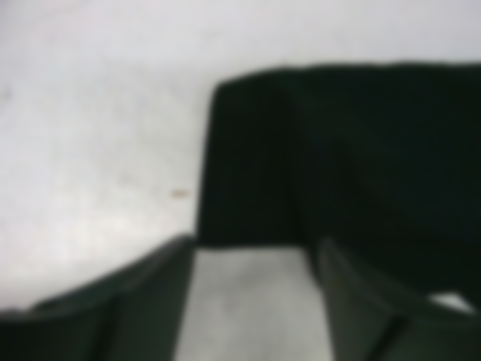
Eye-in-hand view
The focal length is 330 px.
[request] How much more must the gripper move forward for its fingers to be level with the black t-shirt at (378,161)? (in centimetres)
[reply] The axial distance from the jaws to the black t-shirt at (378,161) is 11.0cm.
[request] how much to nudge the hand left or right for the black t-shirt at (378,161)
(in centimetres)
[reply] The left-right offset of the black t-shirt at (378,161) with respect to the end effector is 9.0cm to the right.
